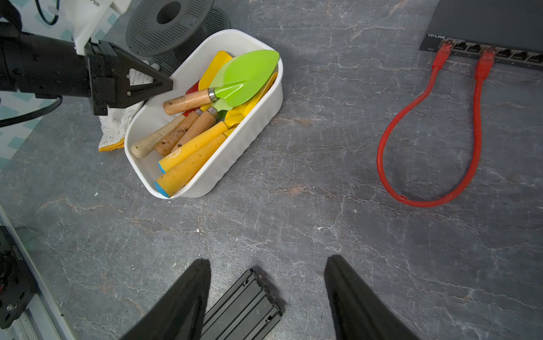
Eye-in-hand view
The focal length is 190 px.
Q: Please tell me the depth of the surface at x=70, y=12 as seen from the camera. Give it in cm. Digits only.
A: 20.6
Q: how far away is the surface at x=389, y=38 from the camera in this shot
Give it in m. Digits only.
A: 0.298
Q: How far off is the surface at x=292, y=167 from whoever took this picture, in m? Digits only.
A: 0.276
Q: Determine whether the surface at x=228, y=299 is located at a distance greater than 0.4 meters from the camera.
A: No.
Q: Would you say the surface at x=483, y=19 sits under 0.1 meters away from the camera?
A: No.
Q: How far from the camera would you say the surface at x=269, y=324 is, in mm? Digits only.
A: 208
